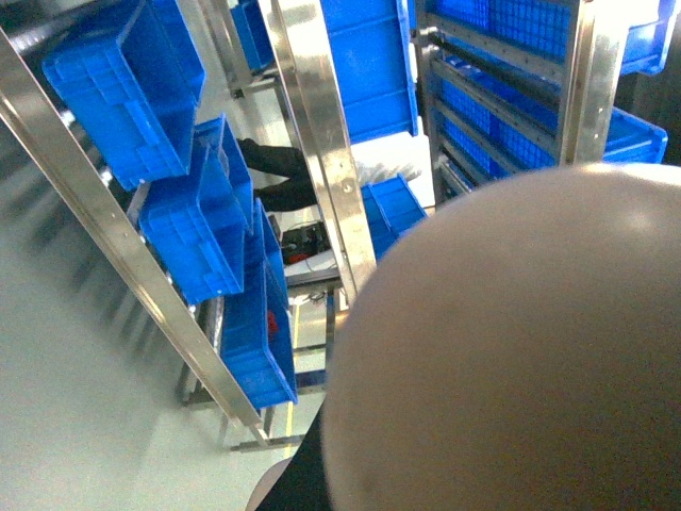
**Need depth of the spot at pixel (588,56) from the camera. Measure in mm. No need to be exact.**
around 813 millimetres

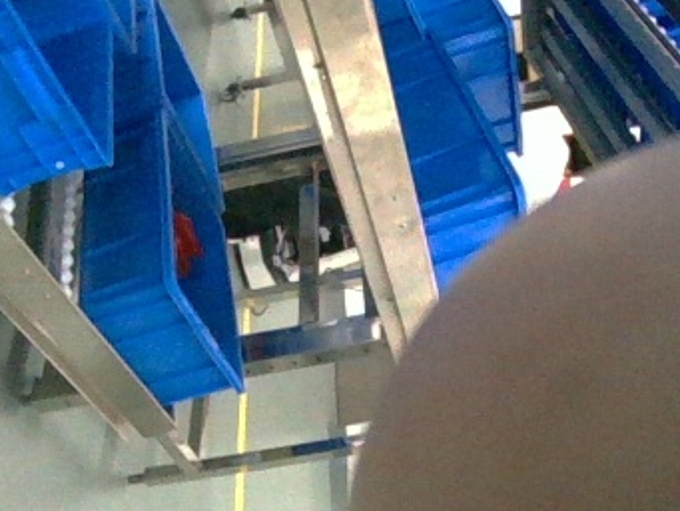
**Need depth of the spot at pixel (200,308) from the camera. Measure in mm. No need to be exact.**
around 1581 millimetres

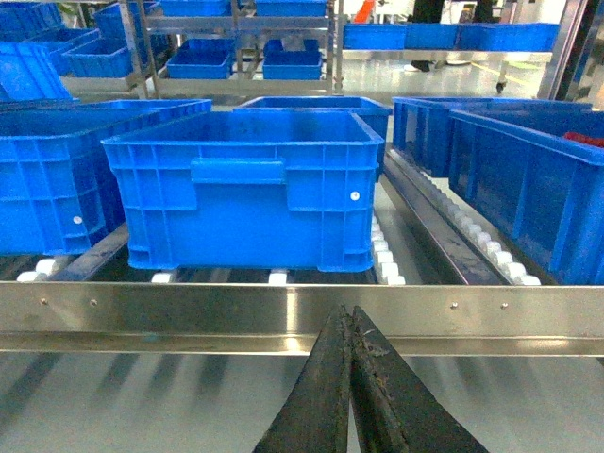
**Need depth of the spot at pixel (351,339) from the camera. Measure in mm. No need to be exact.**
around 86 millimetres

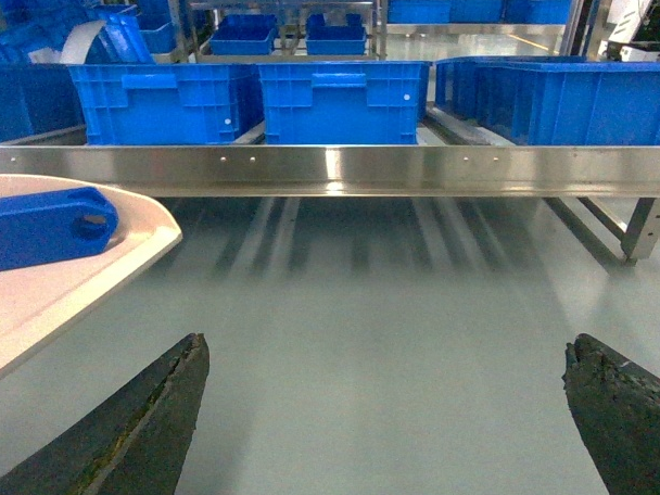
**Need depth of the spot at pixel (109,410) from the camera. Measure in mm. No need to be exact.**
around 75 millimetres

